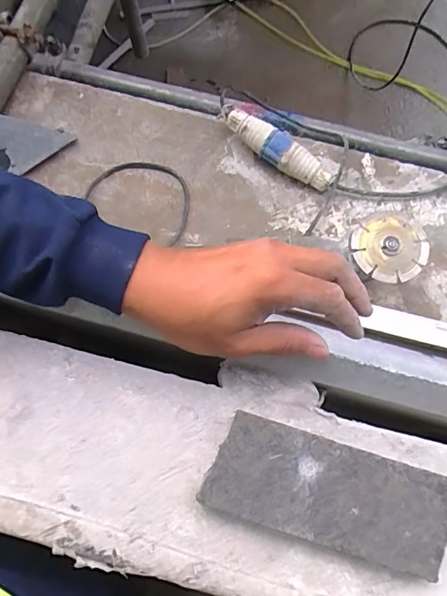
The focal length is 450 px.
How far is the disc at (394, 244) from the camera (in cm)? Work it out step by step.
Edge pixels: (348, 248), (429, 248)
Actual span: about 11.8 cm
Span in the image = 429 - 348 = 81 px
Depth = focal length * actual span / span in the image = 450 * 11.8 / 81 = 65.6 cm
